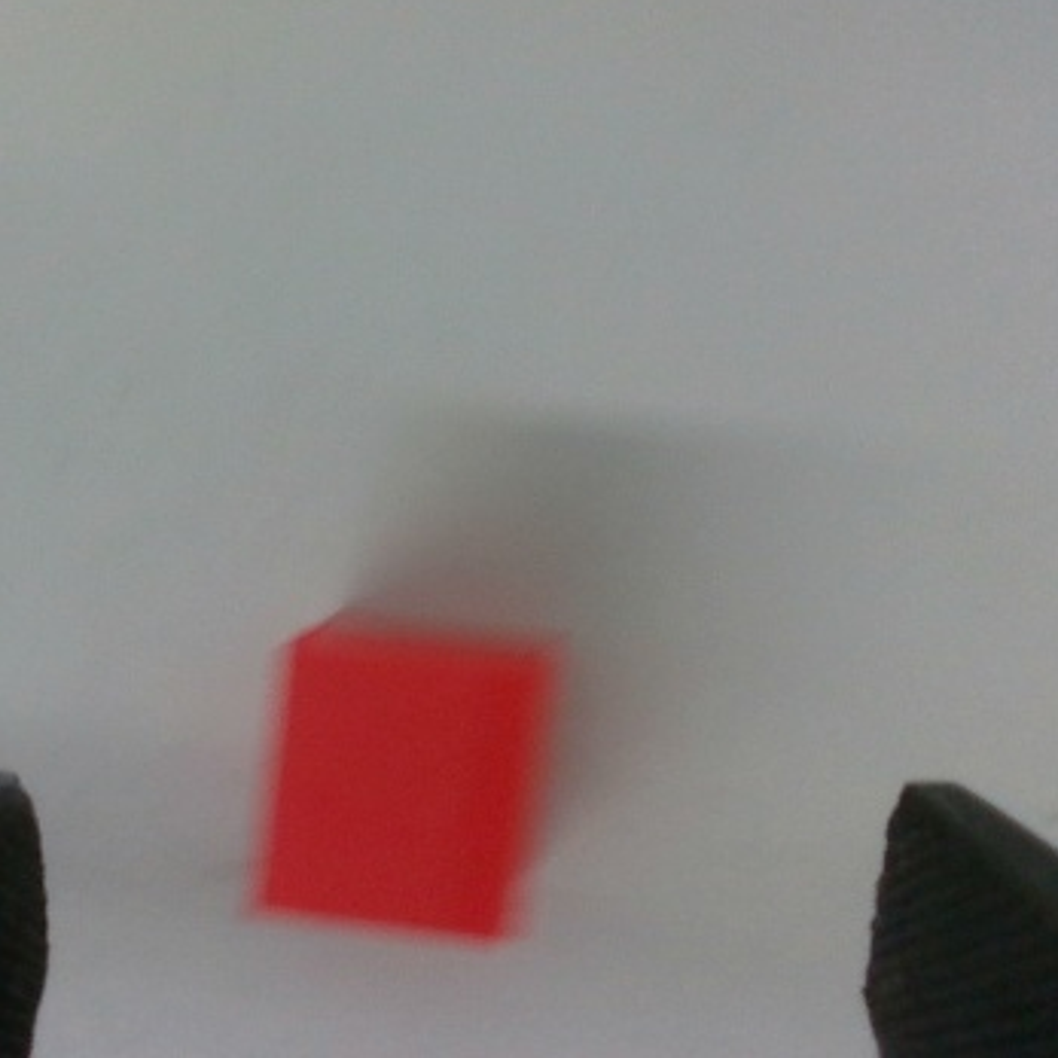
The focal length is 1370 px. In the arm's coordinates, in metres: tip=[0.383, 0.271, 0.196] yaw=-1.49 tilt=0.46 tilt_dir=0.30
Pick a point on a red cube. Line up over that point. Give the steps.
Red cube: pixel (419, 705)
Going straight down, the gripper lands at: (498, 773)
Error right in the image ≈ -0.013 m
Error up in the image ≈ 0.011 m
Image right, in the arm's axes = (cos(yaw), sin(yaw)) = (cos(-1.49), sin(-1.49)) = (0.081, -0.997)
Image up, in the arm's axes = (-sin(yaw), cos(yaw)) = (0.997, 0.081)
Move = error right × image right + error up × image up = -0.013 × (0.081, -0.997) + 0.011 × (0.997, 0.081) = (0.010, 0.014) m
Target = tip + move = (0.383, 0.271) + (0.010, 0.014) = (0.393, 0.285) m
Length of the move = √(0.010² + 0.014²) = 0.017 m
Lined up before the move (within 0.02 m)? 0.017 < 0.02, so yes
